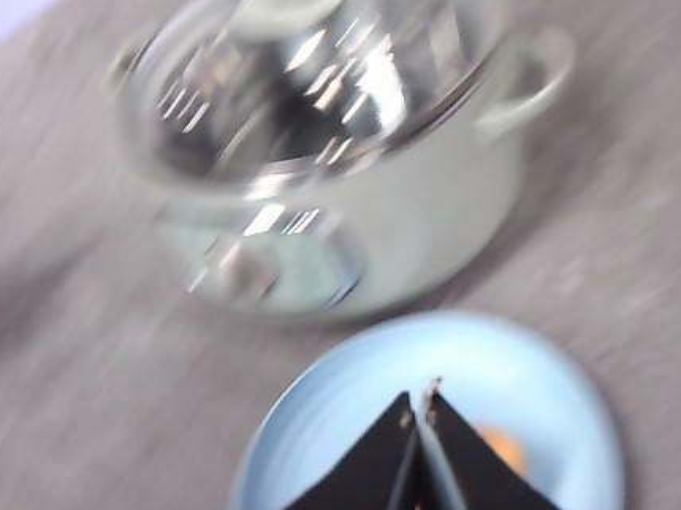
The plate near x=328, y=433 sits 0.42 metres from the camera.
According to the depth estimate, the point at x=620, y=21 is 0.59 metres from the camera.
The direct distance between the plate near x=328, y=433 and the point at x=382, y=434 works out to 0.32 metres.
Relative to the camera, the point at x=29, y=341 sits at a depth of 0.54 metres.
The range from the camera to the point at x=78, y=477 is 0.45 metres.
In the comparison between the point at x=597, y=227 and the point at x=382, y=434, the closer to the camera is the point at x=382, y=434.
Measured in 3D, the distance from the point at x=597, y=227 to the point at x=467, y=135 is 0.14 metres.
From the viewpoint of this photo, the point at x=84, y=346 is 0.52 metres away.
